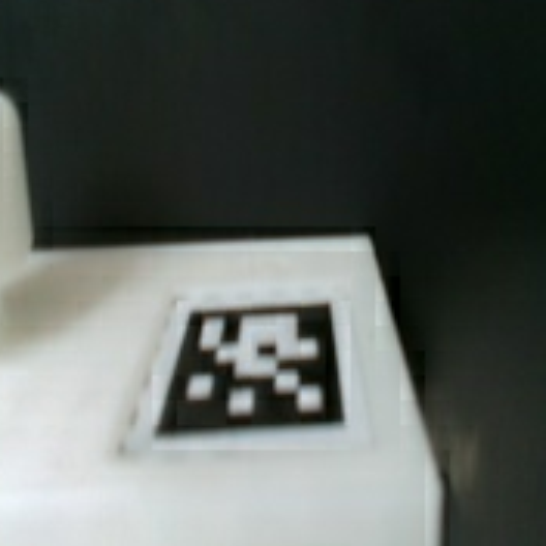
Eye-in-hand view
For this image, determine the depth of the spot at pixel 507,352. 9.8 centimeters
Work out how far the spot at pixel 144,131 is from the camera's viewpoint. 9.6 centimeters
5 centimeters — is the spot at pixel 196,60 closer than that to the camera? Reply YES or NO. NO
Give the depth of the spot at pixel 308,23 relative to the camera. 8.9 centimeters
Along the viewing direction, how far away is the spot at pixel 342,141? 9.3 centimeters
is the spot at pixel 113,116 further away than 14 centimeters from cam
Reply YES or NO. NO
